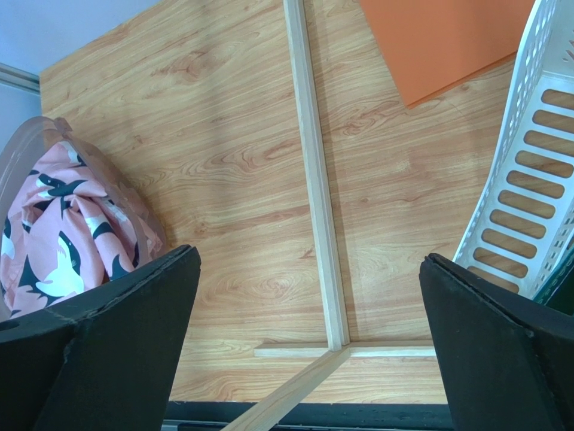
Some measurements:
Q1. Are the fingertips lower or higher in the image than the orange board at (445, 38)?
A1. Lower

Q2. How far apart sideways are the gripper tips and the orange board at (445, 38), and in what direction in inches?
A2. Right: 6.5 in

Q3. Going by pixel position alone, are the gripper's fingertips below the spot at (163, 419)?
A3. No

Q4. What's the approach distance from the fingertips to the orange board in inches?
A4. 14.8 in

